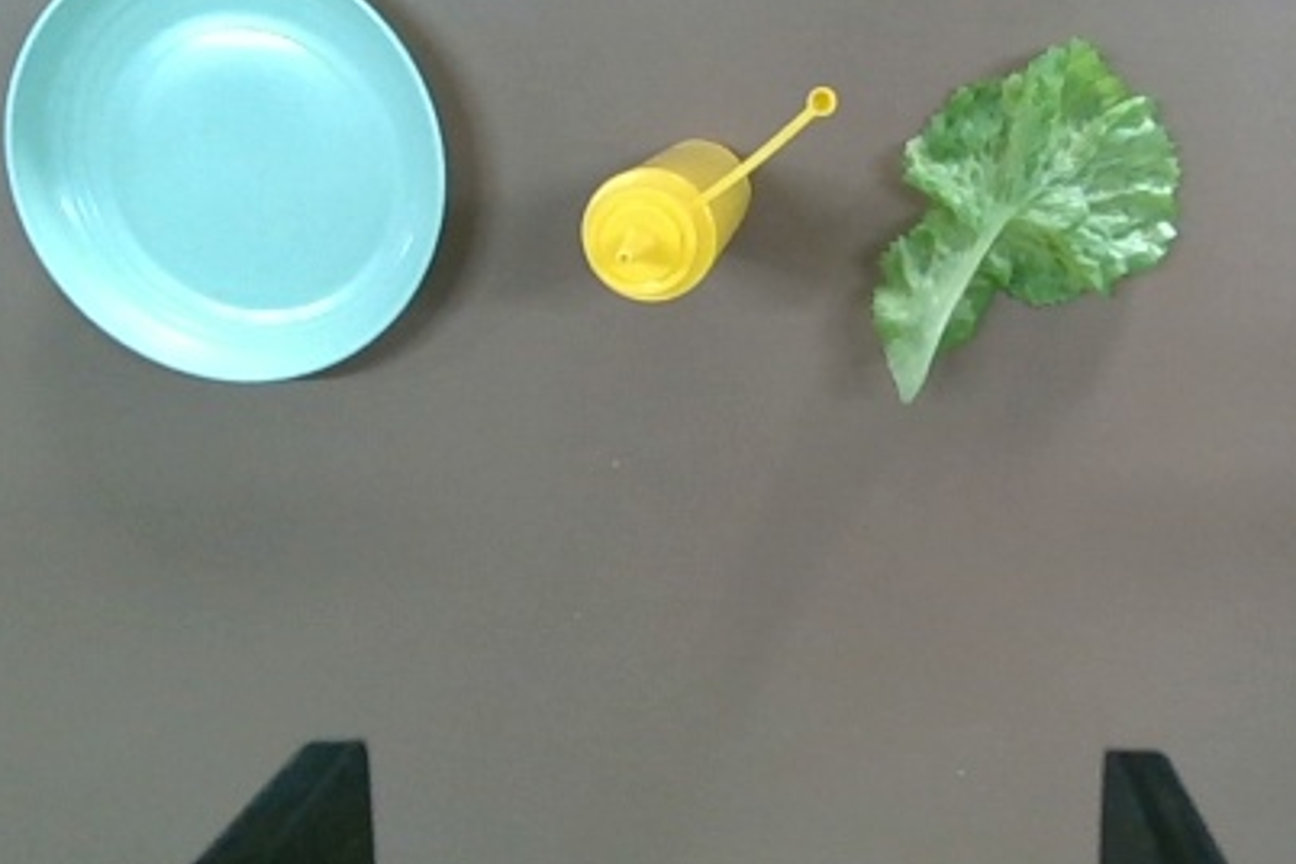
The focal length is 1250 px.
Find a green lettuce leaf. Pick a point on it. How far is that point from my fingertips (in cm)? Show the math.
Where the fingertips would meet: pixel (748, 778), depth ~ 16.4 cm
Green lettuce leaf: pixel (1049, 166), depth ~ 55.7 cm
Ahead = object depth - fingertip depth = 55.7 - 16.4 = 39.3 cm
Right of the fingertips ~ 10.8 cm
Down from the fingertips ~ -13.0 cm
Total distance = sqrt(ahead**2 + right**2 + down**2) = sqrt(39.3**2 + 10.8**2 + (-13.0)**2) = 42.8 cm
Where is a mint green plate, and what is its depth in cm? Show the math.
Location: (224, 140)
Edges: (8, 157), (443, 157)
Apparent span = 443 - 8 = 435 px
Real span ~ 19.6 cm
Distance from the camera = focal length * real span / apparent span = 1250 * 19.6 / 435 = 56.3 cm
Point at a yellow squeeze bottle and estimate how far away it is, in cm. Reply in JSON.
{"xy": [662, 224], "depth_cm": 42.8}
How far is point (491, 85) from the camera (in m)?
0.569
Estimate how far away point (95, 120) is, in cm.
56.7
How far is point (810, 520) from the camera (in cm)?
61.2
